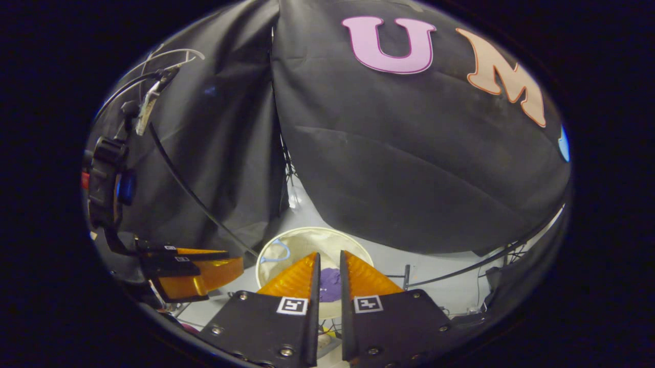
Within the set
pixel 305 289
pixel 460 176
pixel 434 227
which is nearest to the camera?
pixel 305 289

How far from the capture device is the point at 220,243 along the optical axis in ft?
2.49

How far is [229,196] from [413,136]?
2.792 feet

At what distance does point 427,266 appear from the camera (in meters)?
0.66

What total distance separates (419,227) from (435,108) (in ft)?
1.75

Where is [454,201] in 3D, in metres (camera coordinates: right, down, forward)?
(0.454, 0.055, 0.462)

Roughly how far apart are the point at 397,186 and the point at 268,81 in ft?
2.44

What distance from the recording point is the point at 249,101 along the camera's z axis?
532 mm

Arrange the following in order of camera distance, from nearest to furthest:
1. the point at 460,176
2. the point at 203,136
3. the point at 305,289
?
1. the point at 305,289
2. the point at 460,176
3. the point at 203,136

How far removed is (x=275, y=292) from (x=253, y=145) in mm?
683

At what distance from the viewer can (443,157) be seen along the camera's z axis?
16.21 inches

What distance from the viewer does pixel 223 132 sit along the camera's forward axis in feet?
1.70

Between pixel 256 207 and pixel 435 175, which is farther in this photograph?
pixel 256 207

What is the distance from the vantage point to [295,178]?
0.95 meters

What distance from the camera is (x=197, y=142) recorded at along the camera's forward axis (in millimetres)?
483

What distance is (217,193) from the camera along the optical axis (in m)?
0.66

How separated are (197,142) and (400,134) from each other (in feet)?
2.51

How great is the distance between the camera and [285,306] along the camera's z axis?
65 millimetres

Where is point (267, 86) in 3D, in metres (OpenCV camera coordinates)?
(-0.270, -0.509, 0.549)

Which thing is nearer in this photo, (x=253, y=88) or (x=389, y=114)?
(x=389, y=114)

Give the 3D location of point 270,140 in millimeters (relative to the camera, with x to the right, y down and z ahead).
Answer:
(-254, -240, 659)

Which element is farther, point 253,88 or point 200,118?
point 253,88

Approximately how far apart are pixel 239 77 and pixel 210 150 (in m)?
0.36
